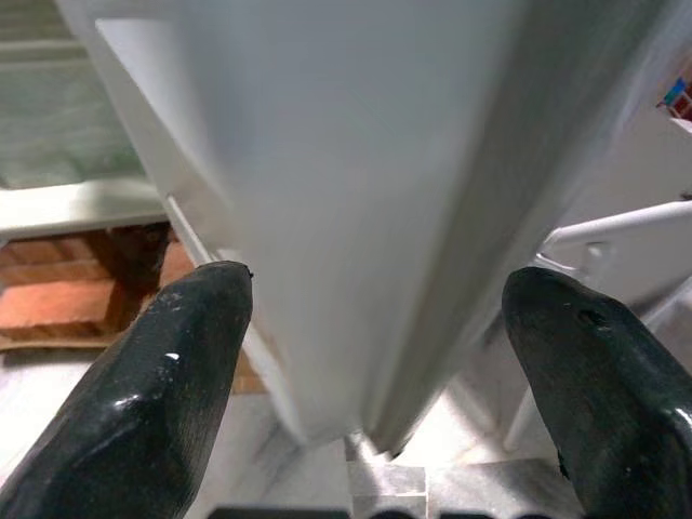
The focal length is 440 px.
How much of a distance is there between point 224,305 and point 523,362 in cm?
6.3

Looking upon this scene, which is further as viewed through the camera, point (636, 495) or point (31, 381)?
point (31, 381)

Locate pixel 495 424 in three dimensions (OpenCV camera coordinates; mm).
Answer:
(261, 294, 783)

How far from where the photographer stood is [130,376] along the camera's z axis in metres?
0.058

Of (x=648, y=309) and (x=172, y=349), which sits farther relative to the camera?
(x=648, y=309)

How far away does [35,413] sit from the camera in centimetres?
79.0

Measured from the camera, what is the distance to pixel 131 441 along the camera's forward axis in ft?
0.179

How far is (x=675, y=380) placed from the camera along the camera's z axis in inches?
2.33

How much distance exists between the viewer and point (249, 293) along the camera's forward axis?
0.326 feet

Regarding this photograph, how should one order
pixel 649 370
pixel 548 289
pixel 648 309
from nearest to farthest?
pixel 649 370, pixel 548 289, pixel 648 309

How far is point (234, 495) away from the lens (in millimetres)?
699

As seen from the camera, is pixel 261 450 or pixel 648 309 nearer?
pixel 648 309

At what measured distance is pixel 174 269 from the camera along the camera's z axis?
726 mm

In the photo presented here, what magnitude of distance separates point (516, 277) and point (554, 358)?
2.4cm

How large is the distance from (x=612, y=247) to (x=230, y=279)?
1.434 feet

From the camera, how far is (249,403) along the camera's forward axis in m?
0.781

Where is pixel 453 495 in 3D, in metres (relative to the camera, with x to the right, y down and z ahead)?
(0.171, 0.386, 0.718)

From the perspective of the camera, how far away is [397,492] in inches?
28.19

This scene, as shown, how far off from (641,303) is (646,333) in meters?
0.542

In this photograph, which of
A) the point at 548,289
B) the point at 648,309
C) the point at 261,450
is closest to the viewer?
the point at 548,289

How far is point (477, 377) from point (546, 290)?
0.797 m

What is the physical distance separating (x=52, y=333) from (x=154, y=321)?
3.043 ft

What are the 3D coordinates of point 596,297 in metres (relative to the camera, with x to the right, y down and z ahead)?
(0.043, 0.007, 0.076)
